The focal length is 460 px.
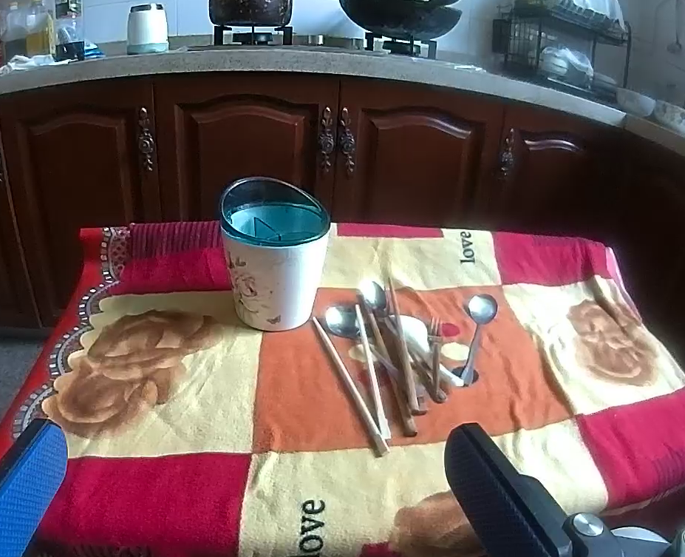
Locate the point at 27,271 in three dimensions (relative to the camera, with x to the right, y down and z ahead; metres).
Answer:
(-0.831, -0.030, 1.005)

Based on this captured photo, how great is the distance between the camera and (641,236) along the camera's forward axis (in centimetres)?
100.1

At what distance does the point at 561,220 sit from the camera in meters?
1.160

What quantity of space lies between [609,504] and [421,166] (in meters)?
0.842

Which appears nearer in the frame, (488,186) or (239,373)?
(239,373)

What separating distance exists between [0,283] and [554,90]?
154.6 centimetres

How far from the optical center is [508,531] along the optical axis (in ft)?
0.280

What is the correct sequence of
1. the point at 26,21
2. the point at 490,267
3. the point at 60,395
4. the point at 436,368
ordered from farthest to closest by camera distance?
the point at 26,21 > the point at 490,267 > the point at 436,368 > the point at 60,395

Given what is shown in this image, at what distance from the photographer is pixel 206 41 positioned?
4.036ft

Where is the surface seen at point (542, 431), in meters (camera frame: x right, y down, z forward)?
(0.209, 0.148, 0.412)

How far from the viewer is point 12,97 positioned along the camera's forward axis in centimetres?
78.3

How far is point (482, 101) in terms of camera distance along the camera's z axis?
97.8 cm

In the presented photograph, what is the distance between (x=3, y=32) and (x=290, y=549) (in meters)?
1.466

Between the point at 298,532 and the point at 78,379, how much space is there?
273 millimetres

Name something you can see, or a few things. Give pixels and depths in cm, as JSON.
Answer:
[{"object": "checked cloth", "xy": [181, 382], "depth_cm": 41.6}, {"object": "utensils", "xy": [400, 349], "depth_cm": 48.5}, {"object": "white holder", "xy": [275, 264], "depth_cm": 45.5}]

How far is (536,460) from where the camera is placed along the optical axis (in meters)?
0.379

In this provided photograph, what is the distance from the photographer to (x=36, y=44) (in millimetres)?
937
